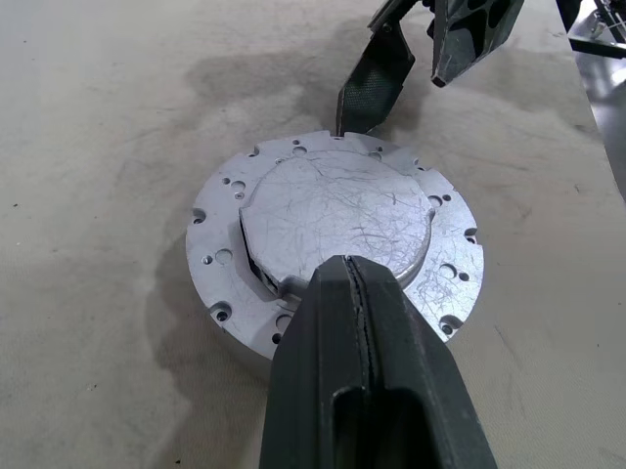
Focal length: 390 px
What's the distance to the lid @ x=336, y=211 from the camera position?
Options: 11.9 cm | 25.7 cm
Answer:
11.9 cm
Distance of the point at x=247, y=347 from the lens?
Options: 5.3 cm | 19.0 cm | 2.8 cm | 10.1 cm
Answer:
10.1 cm
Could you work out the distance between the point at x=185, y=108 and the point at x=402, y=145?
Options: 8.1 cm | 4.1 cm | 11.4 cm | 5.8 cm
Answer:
11.4 cm
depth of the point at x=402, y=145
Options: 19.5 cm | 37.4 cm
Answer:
19.5 cm
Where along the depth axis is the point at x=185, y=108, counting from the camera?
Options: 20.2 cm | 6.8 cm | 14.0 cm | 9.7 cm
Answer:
20.2 cm
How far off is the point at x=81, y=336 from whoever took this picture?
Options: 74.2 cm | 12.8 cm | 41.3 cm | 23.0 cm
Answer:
12.8 cm
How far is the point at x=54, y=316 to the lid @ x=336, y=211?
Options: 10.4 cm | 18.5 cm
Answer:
10.4 cm
